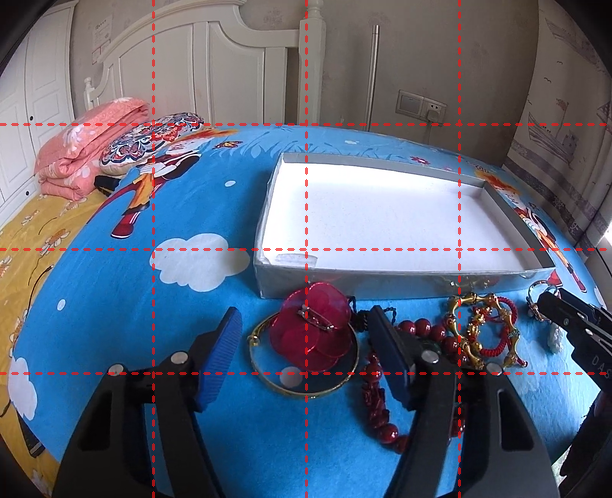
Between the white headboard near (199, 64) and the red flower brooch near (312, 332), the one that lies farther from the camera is the white headboard.
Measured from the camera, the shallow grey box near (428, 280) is 5.5 inches away.
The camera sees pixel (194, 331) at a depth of 5.2 inches.
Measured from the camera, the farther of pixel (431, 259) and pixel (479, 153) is pixel (479, 153).
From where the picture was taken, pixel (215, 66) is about 25.6 inches away.
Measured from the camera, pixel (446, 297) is 6.2 inches away.
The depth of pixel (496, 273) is 5.4 inches.
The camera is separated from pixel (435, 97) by 23.2 inches.
